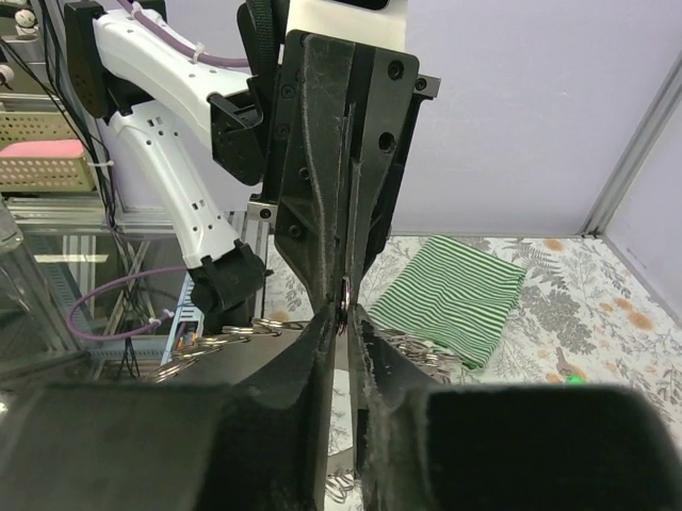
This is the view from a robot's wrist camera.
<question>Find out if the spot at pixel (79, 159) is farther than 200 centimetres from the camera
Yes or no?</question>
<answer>No.</answer>
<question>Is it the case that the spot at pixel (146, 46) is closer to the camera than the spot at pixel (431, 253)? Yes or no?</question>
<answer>Yes.</answer>
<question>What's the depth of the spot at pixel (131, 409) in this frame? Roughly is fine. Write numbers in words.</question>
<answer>Three centimetres.</answer>
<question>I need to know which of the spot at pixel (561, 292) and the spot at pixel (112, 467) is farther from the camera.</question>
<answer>The spot at pixel (561, 292).</answer>
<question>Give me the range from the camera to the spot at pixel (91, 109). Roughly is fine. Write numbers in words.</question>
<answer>Forty-six centimetres.</answer>
